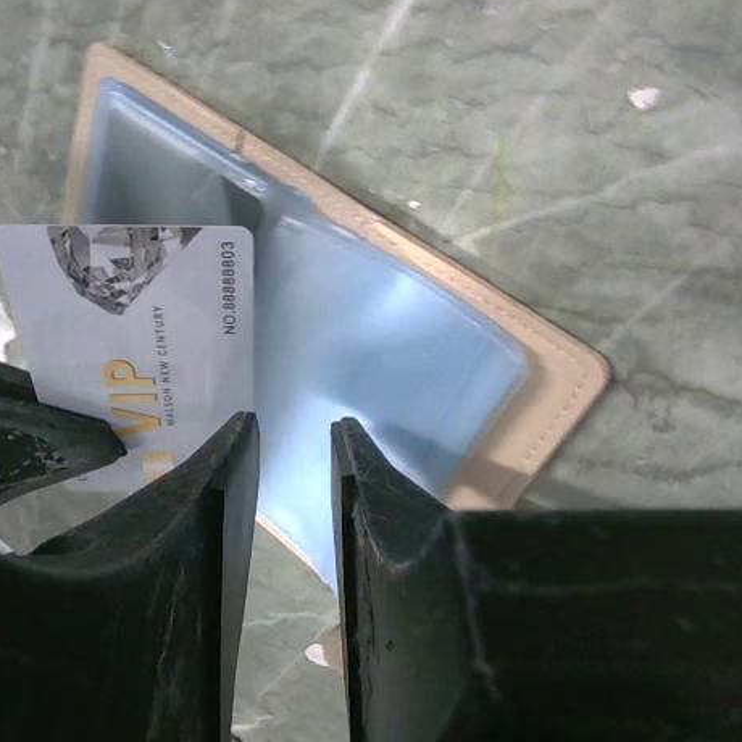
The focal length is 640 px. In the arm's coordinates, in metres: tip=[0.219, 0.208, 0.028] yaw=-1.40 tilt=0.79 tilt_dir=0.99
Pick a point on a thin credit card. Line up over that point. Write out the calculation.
Thin credit card: pixel (133, 315)
Where the gripper would land: (350, 393)
Error right in the image ≈ -0.033 m
Error up in the image ≈ 0.024 m
Image right, in the arm's axes = (cos(yaw), sin(yaw)) = (cos(-1.40), sin(-1.40)) = (0.170, -0.985)
Image up, in the arm's axes = (-sin(yaw), cos(yaw)) = (0.985, 0.170)
Move = error right × image right + error up × image up = -0.033 × (0.170, -0.985) + 0.024 × (0.985, 0.170) = (0.018, 0.037) m
New position = tip + move = (0.219, 0.208) + (0.018, 0.037) = (0.237, 0.245) m
Distance to move = √(0.018² + 0.037²) = 0.041 m
Lined up before moving (within 0.02 m)? 0.041 ≥ 0.02, so no
